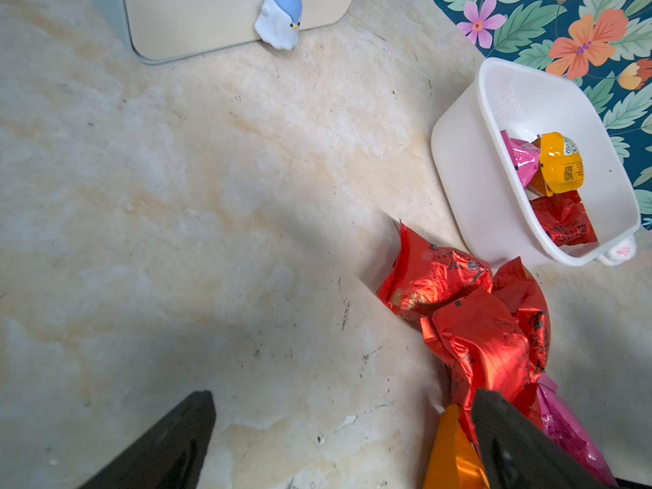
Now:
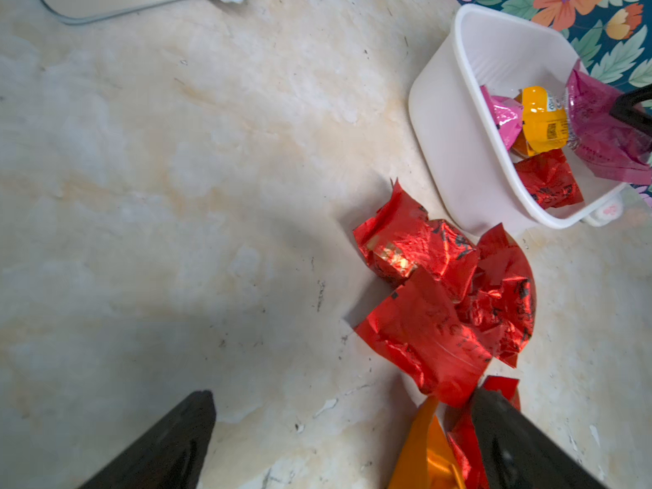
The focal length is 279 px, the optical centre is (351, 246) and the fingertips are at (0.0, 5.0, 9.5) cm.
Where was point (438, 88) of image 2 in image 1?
[460, 129]
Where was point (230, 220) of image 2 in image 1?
[269, 239]
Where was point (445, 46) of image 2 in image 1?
[468, 93]
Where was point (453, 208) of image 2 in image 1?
[470, 240]
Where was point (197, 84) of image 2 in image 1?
[248, 117]
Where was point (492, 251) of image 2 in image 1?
[509, 282]
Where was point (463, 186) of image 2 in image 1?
[481, 220]
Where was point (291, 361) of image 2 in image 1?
[316, 375]
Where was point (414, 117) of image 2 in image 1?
[436, 153]
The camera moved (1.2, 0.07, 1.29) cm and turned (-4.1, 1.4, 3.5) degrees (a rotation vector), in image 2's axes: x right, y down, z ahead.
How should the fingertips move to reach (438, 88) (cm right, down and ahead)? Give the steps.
Same point in image 1: (460, 129)
Lens distortion: small, but non-square pixels can throw off triangulation
Depth by eye ≈ 20.1 cm
Right of the camera ≈ 6.4 cm
Down from the camera ≈ -10.7 cm
From the fingertips = (right, down, depth) − fingertips = (6.4, -10.7, 20.1) − (0.0, 5.0, 9.5) = (6.4, -15.7, 10.6) cm
Between the fingers? no
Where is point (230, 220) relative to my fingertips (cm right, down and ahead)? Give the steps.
Same point in image 1: (269, 239)
Lens distortion: small
Corrected for the turn = (269, 239) rotated by (4.1, -1.4, -3.5) degrees = (260, 224)
Parallax in x = 260 − 230 = 30 px
Pixels from centre = 260 − 351 = -91 px
Depth = (focal length × move right − pixels from centre × move ahead) / parallax = (279 × 1.2 − (-91) × 1.29) / 30 = (334.8 − (-117.39)) / 30 = 452.19 / 30 = 15.1 cm
Right of the camera = (x − centre x) × depth / focal length = (230 − 351) × 15.1 / 279 = -6.5 cm
Down from the camera = (y − centre y) × depth / focal length = (220 − 246) × 15.1 / 279 = -1.4 cm
From the fingertips = (right, down, depth) − fingertips = (-6.5, -1.4, 15.1) − (0.0, 5.0, 9.5) = (-6.5, -6.4, 5.6) cm
Between the fingers? no
